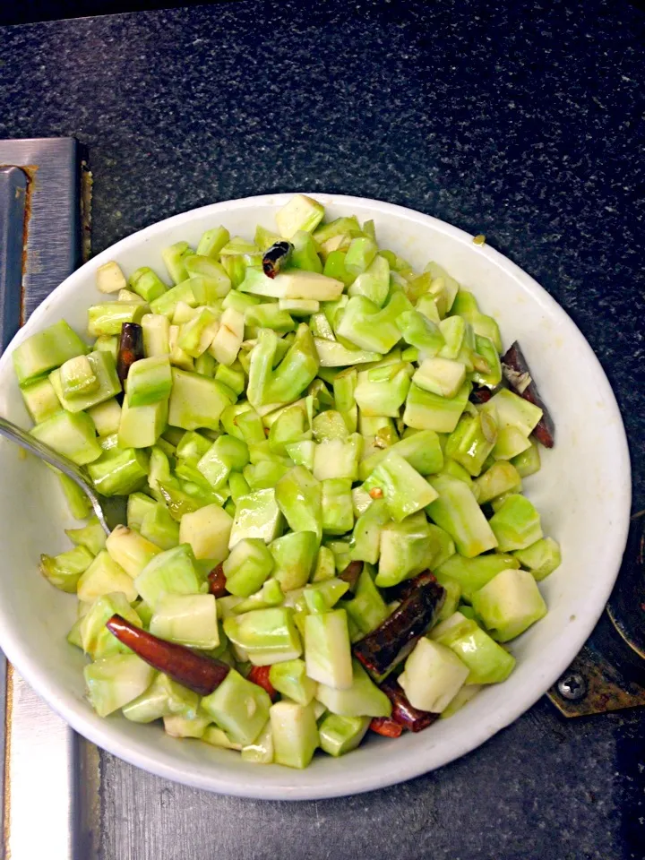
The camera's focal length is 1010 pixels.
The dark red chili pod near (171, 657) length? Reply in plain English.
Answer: Around 4.2 centimetres long.
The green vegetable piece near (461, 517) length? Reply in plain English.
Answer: Around 3.2 centimetres long.
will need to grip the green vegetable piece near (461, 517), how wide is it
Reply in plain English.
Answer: 1.5 centimetres or so.
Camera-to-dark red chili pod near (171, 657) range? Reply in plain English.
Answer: It's 32.8 centimetres away.
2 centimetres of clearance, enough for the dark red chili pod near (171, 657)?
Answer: Yes.
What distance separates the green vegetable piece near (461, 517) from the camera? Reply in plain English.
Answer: The green vegetable piece near (461, 517) sits about 36.1 centimetres away.
